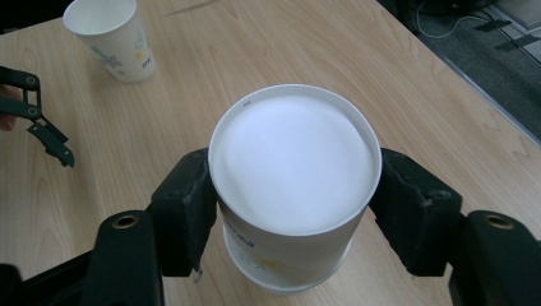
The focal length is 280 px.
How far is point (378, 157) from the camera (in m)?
0.084
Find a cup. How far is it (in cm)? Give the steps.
Position in the image: (295, 153)
Edges: (209, 151), (360, 217)
Size in the image = √((360 - 209)² + (217 - 151)²) = 165 px
Physical size ≈ 5.0 cm
Depth = focal length · physical size / size in the image = 280 · 5.0 / 165 = 8.5 cm
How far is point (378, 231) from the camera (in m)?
0.248
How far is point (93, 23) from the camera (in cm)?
30.5
